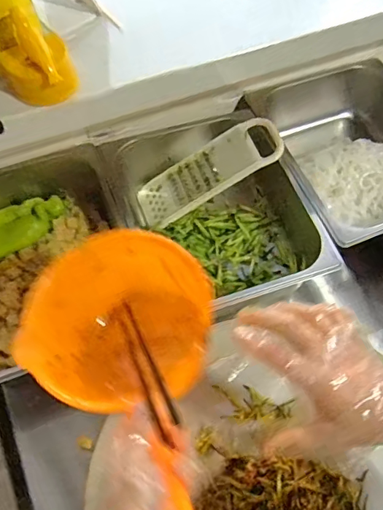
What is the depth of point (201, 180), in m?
0.734
